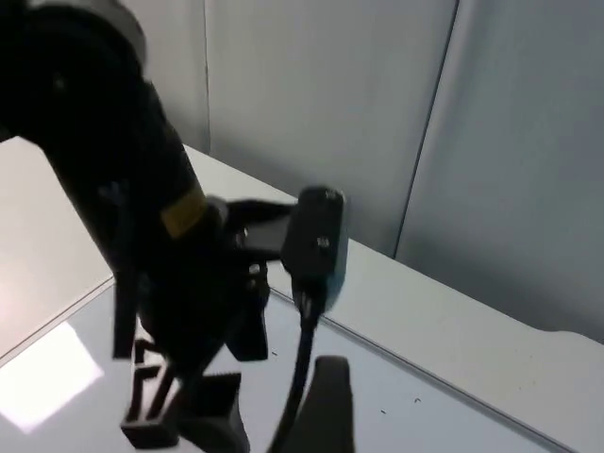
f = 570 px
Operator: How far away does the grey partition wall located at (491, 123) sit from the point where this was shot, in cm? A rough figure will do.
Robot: The depth is 69 cm.
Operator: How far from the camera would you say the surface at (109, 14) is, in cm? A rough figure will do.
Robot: It's roughly 20 cm from the lens.
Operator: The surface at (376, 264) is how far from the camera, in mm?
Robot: The depth is 811 mm.
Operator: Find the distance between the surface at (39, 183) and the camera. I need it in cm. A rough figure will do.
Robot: 88 cm, roughly.
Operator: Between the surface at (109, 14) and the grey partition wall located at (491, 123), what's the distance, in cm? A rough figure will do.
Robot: 57 cm or so.
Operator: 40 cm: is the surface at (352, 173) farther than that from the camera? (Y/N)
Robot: Y
